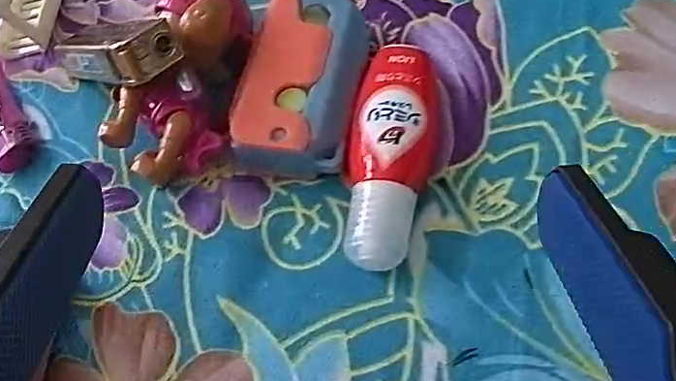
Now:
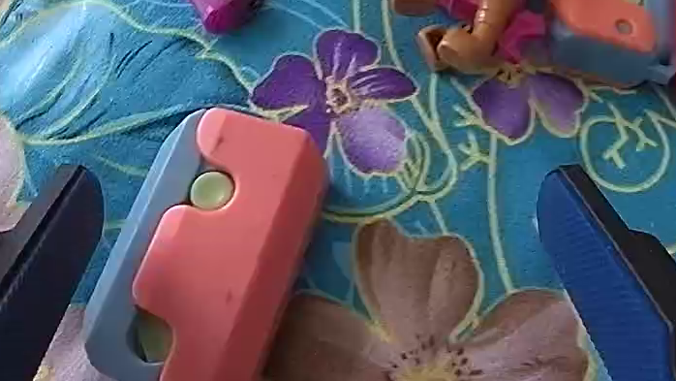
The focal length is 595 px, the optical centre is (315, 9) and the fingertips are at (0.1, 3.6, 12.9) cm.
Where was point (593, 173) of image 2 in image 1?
[273, 255]
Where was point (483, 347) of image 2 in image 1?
out of view
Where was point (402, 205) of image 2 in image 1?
[122, 290]
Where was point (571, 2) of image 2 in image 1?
[235, 120]
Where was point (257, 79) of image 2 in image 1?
[29, 205]
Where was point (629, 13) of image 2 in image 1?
[286, 120]
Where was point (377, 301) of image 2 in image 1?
[105, 360]
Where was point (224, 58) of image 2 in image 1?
[14, 191]
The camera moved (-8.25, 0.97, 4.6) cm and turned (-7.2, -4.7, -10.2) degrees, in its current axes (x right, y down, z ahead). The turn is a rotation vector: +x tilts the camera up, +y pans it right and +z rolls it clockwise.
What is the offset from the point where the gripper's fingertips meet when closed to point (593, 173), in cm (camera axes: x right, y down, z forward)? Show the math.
Match in image 1: (273, 255)
Lens distortion: too large to triangulate
Estimated depth ≈ 13.7 cm
Right of the camera ≈ 7.2 cm
Down from the camera ≈ 4.2 cm
Offset = (right, down, depth) - fingertips = (7.2, 4.2, 13.7) - (0.1, 3.6, 12.9) = (7.1, 0.6, 0.8) cm
If I closed now, would that point be between the fingertips? no
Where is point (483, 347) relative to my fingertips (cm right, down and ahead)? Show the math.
Match in image 1: out of view, so can't triangulate
Estimated depth ≈ 11.5 cm
Right of the camera ≈ 3.8 cm
Down from the camera ≈ 7.6 cm
Offset = (right, down, depth) - fingertips = (3.8, 7.6, 11.5) - (0.1, 3.6, 12.9) = (3.7, 4.0, -1.4) cm
If I closed now, would that point be between the fingertips? no
